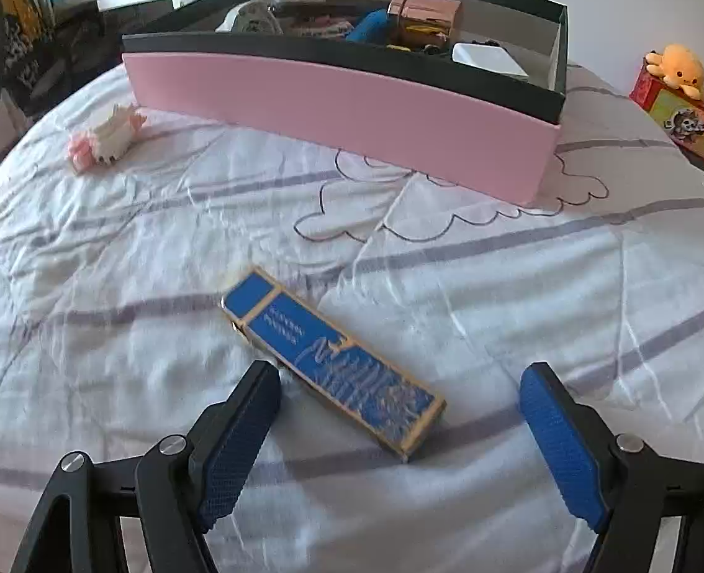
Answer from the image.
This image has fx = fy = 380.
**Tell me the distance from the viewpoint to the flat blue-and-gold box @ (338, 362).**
11.0 centimeters from the camera.

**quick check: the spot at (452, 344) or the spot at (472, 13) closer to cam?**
It's the spot at (452, 344).

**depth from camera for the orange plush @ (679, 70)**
The camera is 60.1 centimeters from the orange plush @ (679, 70).

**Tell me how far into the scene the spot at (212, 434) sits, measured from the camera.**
It's roughly 8.1 centimeters from the lens.

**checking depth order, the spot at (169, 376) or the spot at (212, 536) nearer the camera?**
I'd say the spot at (212, 536).

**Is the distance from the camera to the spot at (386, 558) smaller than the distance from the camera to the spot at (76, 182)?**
yes

